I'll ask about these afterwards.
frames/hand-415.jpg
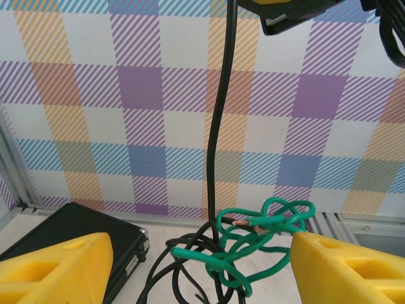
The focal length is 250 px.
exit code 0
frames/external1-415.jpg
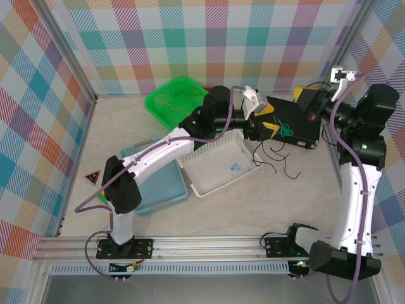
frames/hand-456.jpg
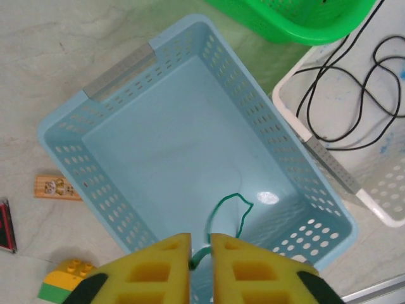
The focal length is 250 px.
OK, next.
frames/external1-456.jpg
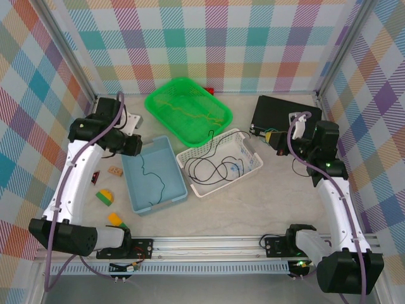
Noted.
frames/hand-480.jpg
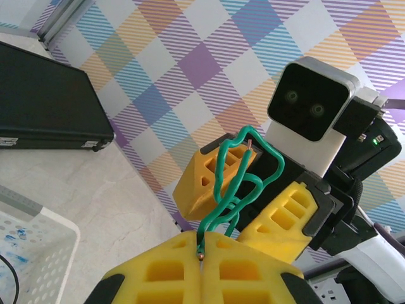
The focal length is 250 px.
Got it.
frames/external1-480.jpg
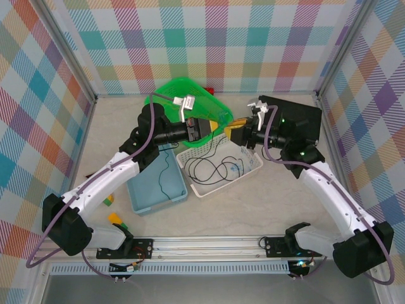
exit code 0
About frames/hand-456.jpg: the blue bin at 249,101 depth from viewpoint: 29 centimetres
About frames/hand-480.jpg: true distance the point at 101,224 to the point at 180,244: 47 centimetres
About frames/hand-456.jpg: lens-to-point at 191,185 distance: 33 centimetres
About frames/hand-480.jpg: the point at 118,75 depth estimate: 71 centimetres
